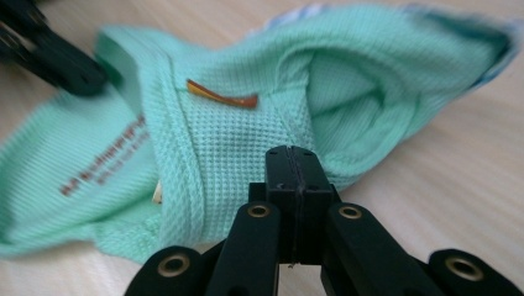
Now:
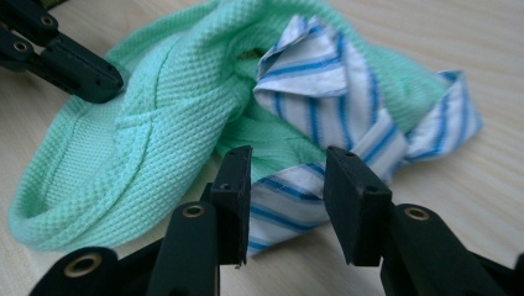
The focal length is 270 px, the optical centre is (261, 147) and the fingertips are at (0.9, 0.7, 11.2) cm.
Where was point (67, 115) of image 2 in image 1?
[51, 106]
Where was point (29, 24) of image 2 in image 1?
[19, 20]
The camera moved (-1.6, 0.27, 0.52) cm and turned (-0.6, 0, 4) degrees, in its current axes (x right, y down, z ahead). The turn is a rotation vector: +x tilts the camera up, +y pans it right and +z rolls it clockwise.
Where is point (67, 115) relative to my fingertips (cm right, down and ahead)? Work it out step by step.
Same point in image 1: (51, 106)
Lens distortion: small
With the camera's turn undone = (51, 106) rotated by (0.6, 0, -4) degrees = (48, 118)
Disparity in x = 48 - 67 = -19 px
Pixels from centre = 48 - 261 = -213 px
Depth = (focal length × move right - pixels from centre × move ahead) / disparity = (270 × (-1.6) - (-213) × 0.52) / (-19) = (-432 - (-110.76)) / (-19) = -321.24 / (-19) = 16.9 cm
Right of the camera ≈ -12.3 cm
Down from the camera ≈ -2.1 cm
From the fingertips = (right, down, depth) - fingertips = (-12.3, -2.1, 16.9) - (0.9, 0.7, 11.2) = (-13.2, -2.8, 5.7) cm
Between the fingers? no
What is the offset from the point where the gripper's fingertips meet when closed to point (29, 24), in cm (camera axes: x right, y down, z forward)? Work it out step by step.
Same point in image 1: (19, 20)
Lens distortion: small, but the shift is too small to rely on once the turn is undone
Depth ≈ 14.3 cm
Right of the camera = (x - centre x) × depth / focal length = (29 - 261) × 14.3 / 270 = -12.3 cm
Down from the camera = (y - centre y) × depth / focal length = (24 - 147) × 14.3 / 270 = -6.5 cm
From the fingertips = (right, down, depth) - fingertips = (-12.3, -6.5, 14.3) - (0.9, 0.7, 11.2) = (-13.2, -7.2, 3.1) cm
Between the fingers? no
